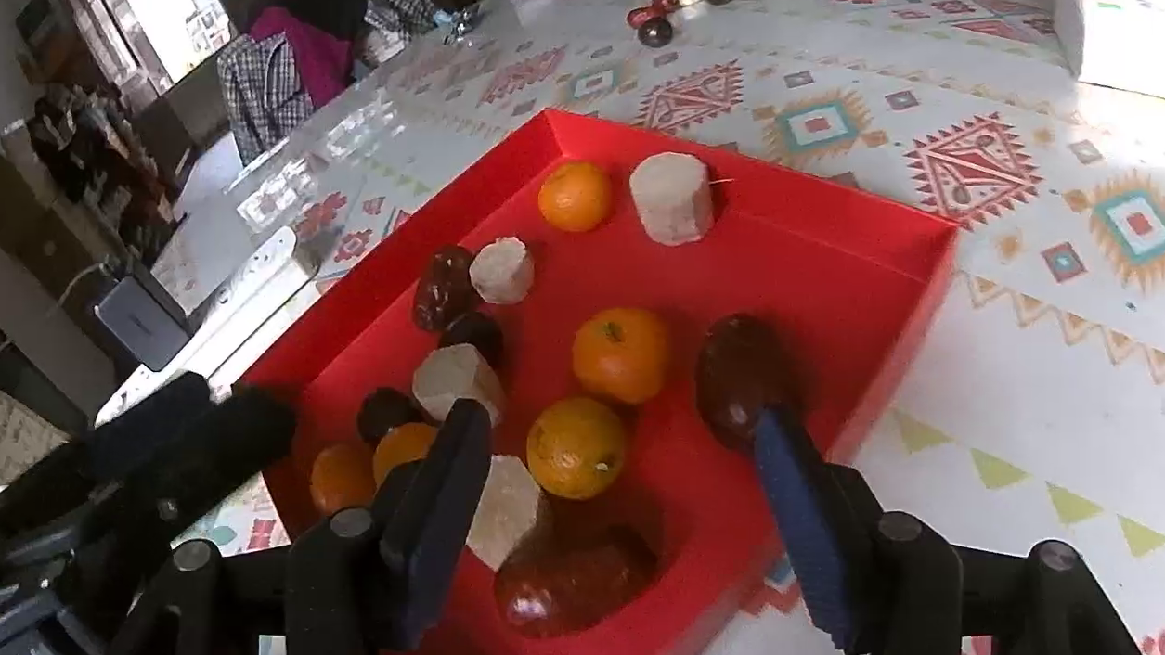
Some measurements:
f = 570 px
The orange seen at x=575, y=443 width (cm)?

3.0 centimeters

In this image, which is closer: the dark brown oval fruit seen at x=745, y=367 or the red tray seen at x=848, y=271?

The dark brown oval fruit

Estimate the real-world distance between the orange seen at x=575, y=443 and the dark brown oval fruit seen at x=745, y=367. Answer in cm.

5.6 centimeters

